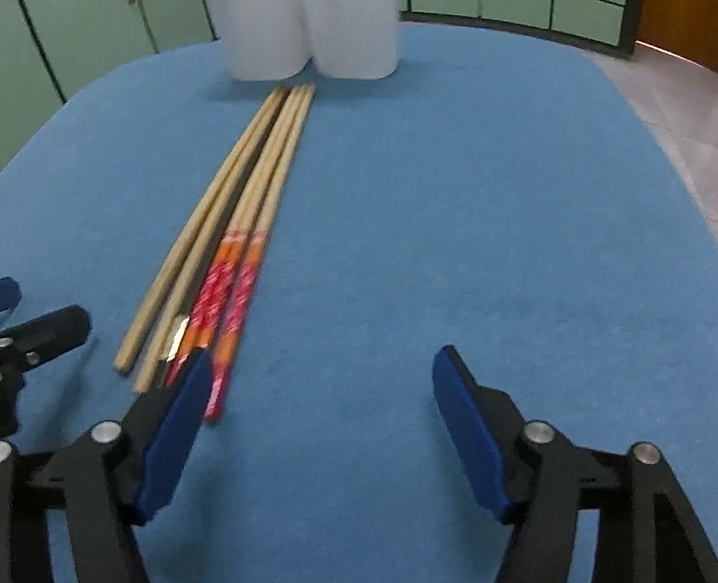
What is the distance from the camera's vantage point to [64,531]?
10.2 cm

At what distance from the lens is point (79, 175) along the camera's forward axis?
235mm

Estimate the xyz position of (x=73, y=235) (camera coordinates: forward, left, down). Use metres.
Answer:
(0.196, 0.172, -0.030)

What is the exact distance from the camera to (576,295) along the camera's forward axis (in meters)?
0.152

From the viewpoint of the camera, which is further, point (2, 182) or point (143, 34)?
point (143, 34)

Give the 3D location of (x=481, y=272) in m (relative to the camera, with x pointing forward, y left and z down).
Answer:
(0.163, -0.052, -0.007)

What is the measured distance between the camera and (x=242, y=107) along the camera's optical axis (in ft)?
0.851

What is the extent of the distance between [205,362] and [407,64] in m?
0.278

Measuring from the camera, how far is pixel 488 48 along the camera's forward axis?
0.301 m

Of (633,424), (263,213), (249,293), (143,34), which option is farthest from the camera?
(143,34)

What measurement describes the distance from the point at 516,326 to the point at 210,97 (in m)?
0.278

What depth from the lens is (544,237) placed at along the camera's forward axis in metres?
0.171

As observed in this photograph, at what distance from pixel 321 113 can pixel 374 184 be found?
84 millimetres

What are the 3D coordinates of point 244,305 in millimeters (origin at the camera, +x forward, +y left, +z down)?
(157, 46, 6)

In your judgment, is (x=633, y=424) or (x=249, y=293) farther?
(x=249, y=293)

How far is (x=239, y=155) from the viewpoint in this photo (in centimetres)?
21.8

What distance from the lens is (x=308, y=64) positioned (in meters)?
0.293

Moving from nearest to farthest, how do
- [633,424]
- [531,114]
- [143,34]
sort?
[633,424], [531,114], [143,34]

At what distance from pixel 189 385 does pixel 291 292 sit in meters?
0.075

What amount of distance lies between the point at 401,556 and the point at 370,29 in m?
0.293

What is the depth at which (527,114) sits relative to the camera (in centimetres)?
23.2

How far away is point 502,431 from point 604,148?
21.6cm

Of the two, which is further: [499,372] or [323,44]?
[323,44]
